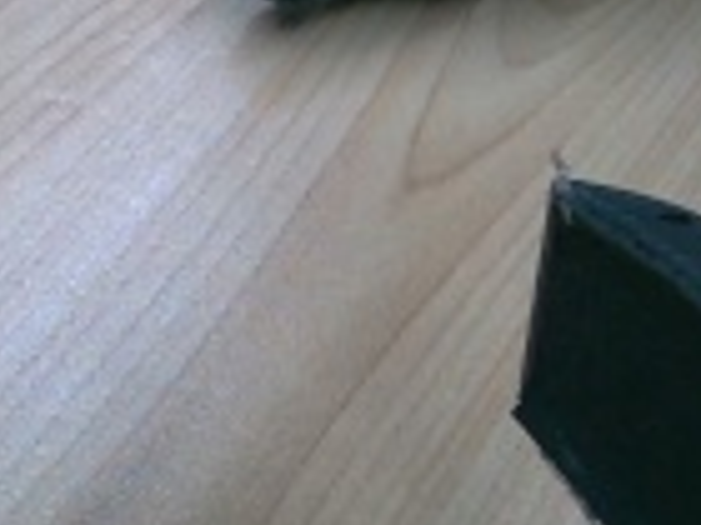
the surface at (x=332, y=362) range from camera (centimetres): 14.8
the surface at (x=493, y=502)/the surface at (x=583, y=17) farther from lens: surface at (x=583, y=17)
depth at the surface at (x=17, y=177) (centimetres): 15.5
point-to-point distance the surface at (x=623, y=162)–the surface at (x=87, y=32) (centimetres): 8.4
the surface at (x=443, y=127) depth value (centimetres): 17.2
